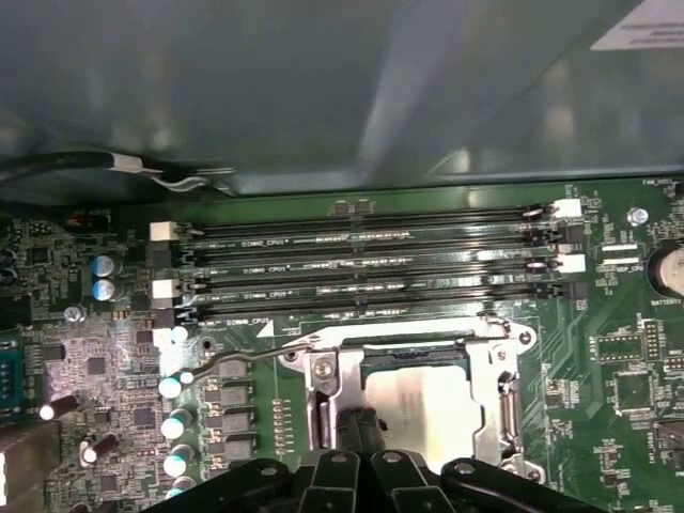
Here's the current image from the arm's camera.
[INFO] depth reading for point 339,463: 110 mm
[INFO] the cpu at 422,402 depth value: 163 mm
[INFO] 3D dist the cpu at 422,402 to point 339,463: 62 mm
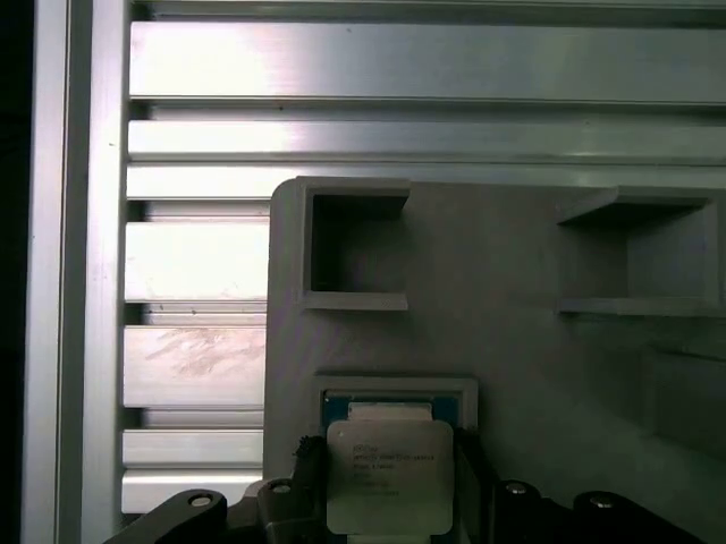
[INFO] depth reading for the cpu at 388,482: 148 mm
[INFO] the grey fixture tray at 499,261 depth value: 168 mm
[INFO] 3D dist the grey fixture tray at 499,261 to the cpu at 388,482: 88 mm
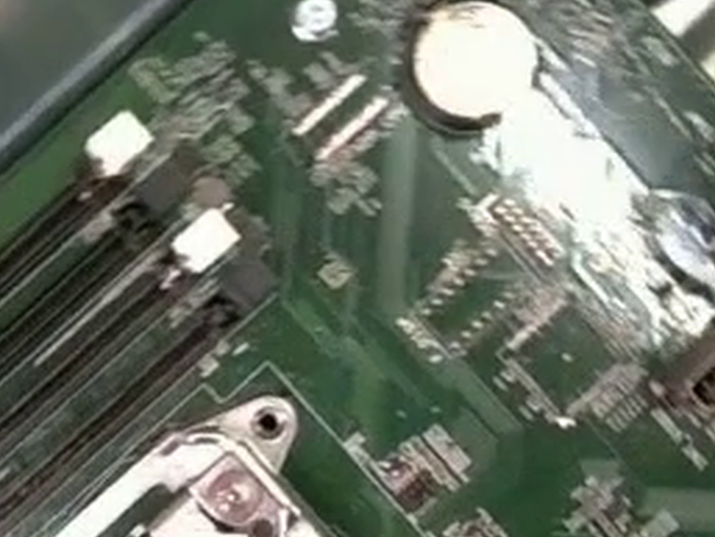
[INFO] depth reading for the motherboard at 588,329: 198 mm
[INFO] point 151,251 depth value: 185 mm
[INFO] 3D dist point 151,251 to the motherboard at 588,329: 77 mm
